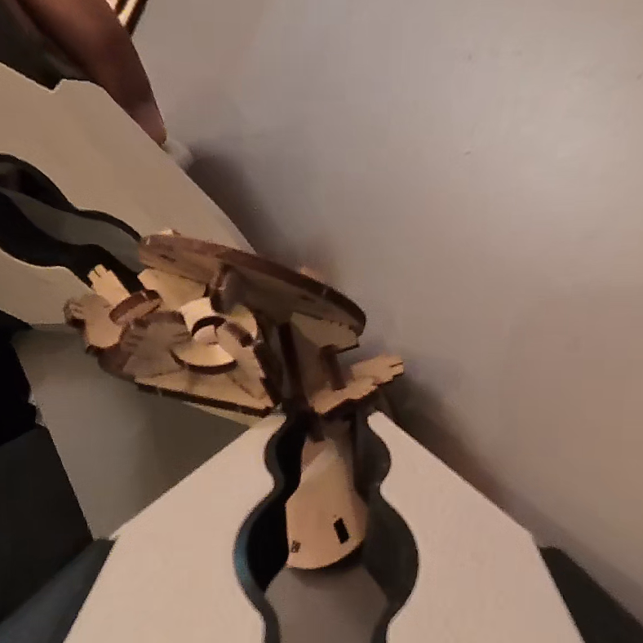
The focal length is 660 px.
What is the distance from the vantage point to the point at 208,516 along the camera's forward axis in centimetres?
9.6

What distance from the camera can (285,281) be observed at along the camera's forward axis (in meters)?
0.137

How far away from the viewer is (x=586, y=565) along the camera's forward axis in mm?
114

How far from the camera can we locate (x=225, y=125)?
27.0 cm

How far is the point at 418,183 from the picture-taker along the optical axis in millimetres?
185

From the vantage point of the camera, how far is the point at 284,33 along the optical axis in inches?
10.22

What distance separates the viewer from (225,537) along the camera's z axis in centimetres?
9.0

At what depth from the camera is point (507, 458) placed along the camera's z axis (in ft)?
0.442
